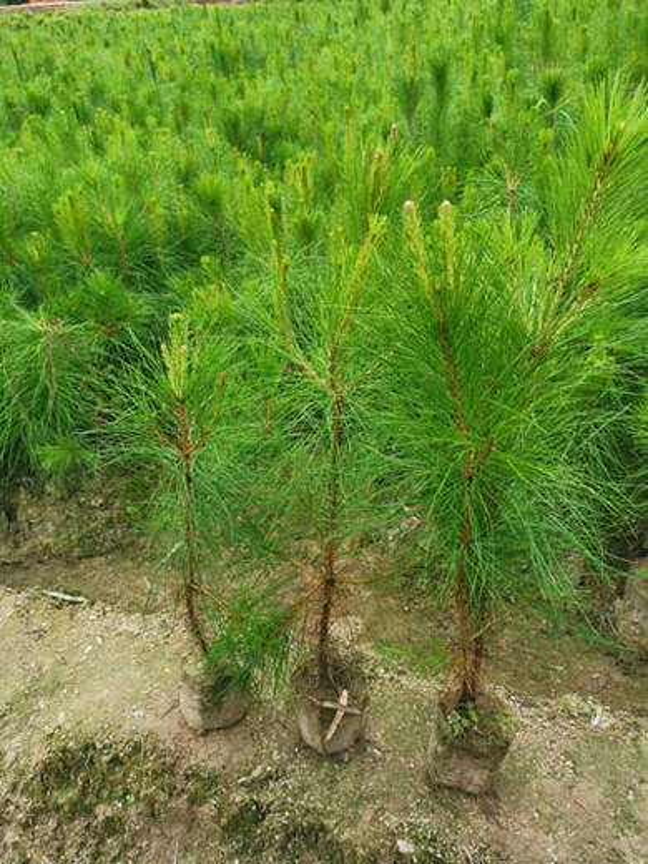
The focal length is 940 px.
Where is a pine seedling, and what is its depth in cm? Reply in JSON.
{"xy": [490, 432], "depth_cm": 87.4}
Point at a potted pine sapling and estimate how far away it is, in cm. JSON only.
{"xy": [323, 467], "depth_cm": 104.0}
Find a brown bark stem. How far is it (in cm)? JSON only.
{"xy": [331, 530], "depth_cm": 114.7}
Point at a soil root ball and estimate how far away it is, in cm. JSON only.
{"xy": [331, 706], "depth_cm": 120.1}
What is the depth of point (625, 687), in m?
1.32
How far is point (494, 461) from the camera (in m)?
0.90
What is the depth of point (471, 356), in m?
0.84
